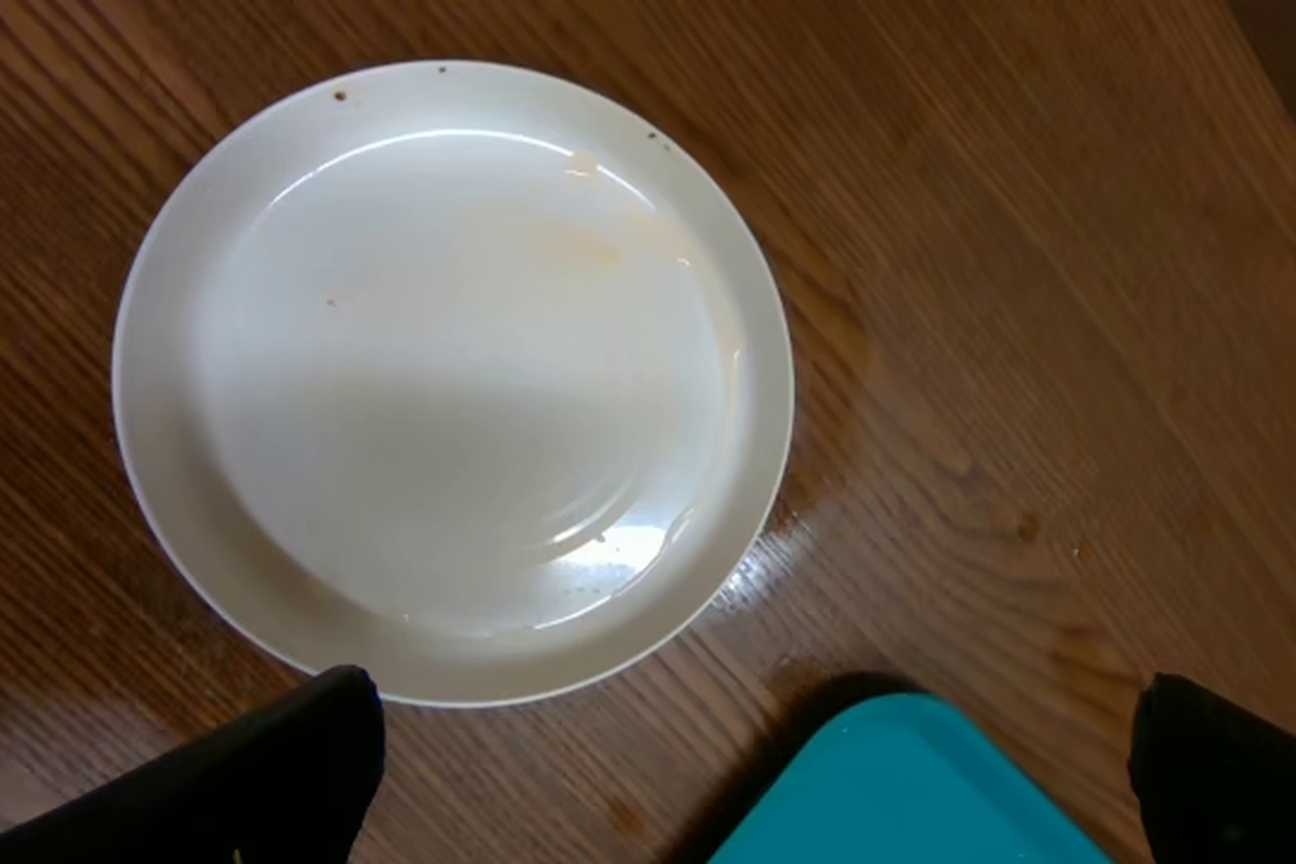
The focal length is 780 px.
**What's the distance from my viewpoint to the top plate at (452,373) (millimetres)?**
244 mm

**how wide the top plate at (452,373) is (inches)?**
7.4 in

